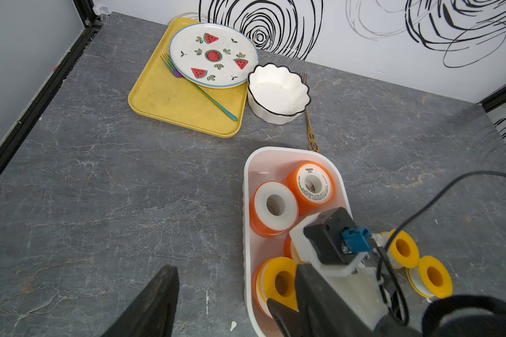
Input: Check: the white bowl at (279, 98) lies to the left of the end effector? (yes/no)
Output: No
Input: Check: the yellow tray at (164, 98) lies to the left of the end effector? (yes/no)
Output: Yes
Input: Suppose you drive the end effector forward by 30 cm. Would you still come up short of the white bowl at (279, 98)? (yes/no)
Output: Yes
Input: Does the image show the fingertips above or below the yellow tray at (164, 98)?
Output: Below
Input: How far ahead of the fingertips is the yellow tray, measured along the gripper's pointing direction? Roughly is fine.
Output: 36 cm
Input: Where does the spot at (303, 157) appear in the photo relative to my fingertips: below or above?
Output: Above
